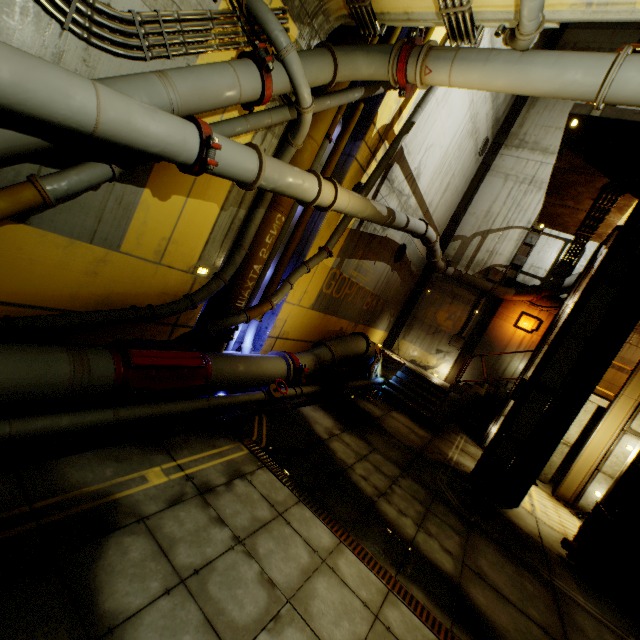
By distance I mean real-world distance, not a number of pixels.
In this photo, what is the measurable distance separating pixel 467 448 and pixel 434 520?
6104 mm

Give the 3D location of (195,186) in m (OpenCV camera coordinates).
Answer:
(-2.03, -2.17, 5.21)

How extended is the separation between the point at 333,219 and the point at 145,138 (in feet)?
18.6

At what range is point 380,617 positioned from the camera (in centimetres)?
349

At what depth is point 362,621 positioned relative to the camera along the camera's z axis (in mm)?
3350

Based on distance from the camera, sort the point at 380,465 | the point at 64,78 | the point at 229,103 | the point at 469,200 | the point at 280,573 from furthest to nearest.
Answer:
the point at 469,200
the point at 380,465
the point at 229,103
the point at 280,573
the point at 64,78

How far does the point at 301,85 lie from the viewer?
4.79 meters

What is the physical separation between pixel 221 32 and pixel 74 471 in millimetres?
5813

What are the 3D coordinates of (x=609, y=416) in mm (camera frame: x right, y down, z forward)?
(9323, 3108, 10305)

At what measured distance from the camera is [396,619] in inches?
140

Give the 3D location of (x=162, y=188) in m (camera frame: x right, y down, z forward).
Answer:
(-2.38, -1.99, 4.84)

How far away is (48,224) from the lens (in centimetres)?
400

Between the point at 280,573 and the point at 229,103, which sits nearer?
the point at 280,573

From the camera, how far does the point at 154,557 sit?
9.74ft

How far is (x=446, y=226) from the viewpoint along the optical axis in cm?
1588

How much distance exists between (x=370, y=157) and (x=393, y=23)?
10.6 feet

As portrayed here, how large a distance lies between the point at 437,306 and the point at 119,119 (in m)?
15.0

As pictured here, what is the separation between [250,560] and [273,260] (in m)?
6.23

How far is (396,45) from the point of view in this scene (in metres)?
5.21

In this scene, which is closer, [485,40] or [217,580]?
[217,580]

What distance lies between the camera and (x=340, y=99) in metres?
6.20

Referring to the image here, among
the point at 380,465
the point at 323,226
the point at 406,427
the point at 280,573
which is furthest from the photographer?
the point at 406,427

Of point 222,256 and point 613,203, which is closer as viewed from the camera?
point 222,256
